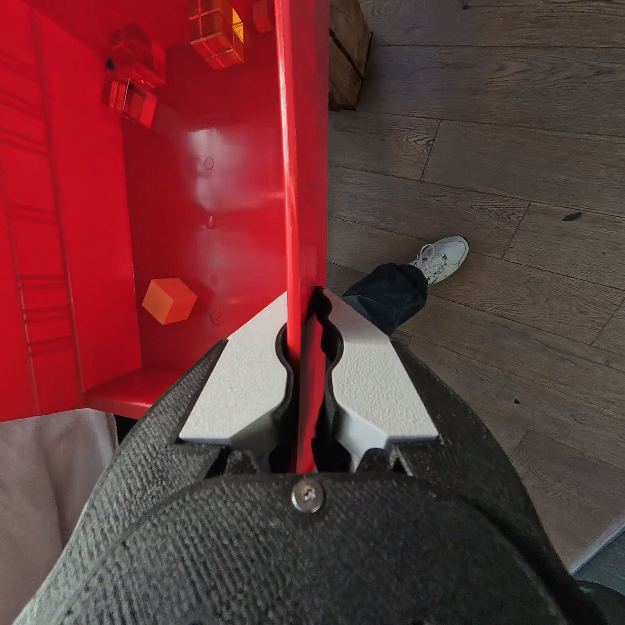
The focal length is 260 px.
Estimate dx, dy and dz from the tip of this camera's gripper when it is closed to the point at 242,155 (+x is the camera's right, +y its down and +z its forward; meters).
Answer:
(-0.049, -0.100, 0.036)

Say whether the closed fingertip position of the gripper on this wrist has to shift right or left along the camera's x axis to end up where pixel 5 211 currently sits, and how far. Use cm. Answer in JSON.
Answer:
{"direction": "left", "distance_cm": 19.2}

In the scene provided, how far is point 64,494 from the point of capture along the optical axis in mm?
313

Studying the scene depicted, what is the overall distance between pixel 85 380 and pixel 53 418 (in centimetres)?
16.2

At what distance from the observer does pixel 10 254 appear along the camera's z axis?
16.9cm

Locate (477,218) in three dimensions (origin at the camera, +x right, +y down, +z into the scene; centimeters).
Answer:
(49.7, -28.5, 79.2)

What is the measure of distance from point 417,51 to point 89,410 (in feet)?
3.679

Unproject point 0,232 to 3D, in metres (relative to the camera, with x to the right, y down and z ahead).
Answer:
(-0.196, -0.050, 0.164)

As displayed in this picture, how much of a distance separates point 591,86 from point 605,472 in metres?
1.086

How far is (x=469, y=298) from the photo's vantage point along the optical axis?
0.858 metres

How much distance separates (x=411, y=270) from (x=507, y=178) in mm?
370

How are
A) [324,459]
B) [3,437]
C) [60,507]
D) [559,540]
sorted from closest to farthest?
[324,459] → [3,437] → [60,507] → [559,540]

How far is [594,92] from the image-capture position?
2.057 feet

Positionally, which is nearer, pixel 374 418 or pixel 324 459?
pixel 374 418

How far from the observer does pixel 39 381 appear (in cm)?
18.9

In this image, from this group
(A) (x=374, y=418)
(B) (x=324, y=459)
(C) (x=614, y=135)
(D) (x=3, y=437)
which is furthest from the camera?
(C) (x=614, y=135)

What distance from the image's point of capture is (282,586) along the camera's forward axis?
40 mm

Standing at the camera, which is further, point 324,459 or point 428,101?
point 428,101

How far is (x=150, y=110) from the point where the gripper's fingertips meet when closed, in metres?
0.198

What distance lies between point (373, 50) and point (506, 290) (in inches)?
32.76

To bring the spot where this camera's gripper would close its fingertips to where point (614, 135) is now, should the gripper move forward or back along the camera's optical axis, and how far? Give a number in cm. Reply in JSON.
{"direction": "forward", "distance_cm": 47.9}

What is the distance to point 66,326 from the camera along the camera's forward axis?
200 millimetres

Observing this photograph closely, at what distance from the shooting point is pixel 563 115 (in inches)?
25.94

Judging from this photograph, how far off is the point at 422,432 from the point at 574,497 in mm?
1315

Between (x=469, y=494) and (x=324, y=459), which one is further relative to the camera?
(x=324, y=459)

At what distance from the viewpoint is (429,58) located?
2.430 ft

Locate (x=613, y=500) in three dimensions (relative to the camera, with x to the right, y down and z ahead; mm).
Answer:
(951, 596, 829)
